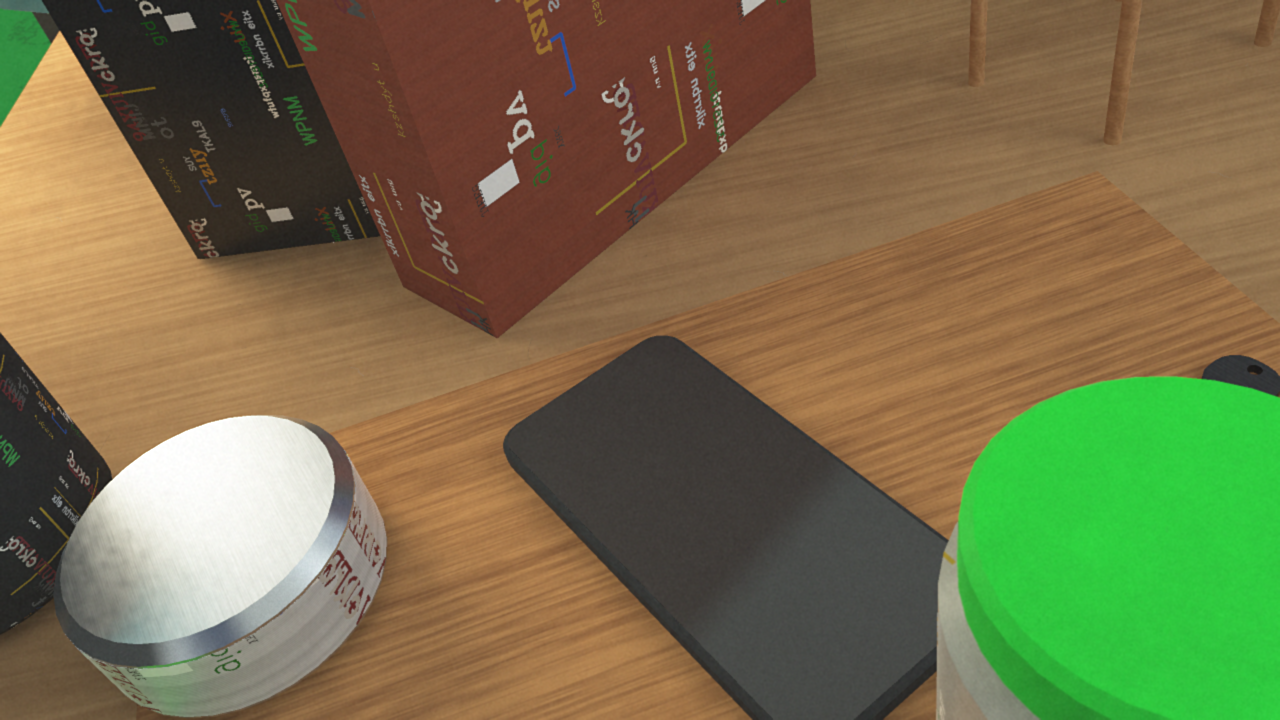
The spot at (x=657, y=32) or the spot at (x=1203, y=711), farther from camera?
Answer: spot at (x=657, y=32)
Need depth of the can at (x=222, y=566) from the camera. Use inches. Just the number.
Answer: 10.9
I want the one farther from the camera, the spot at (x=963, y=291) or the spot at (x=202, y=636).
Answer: spot at (x=963, y=291)
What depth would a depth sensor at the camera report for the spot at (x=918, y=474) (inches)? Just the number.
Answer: 11.9
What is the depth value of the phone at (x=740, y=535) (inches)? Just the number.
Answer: 11.3
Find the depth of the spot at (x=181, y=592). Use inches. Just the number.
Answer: 10.8
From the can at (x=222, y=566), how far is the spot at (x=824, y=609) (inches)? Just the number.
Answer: 6.2
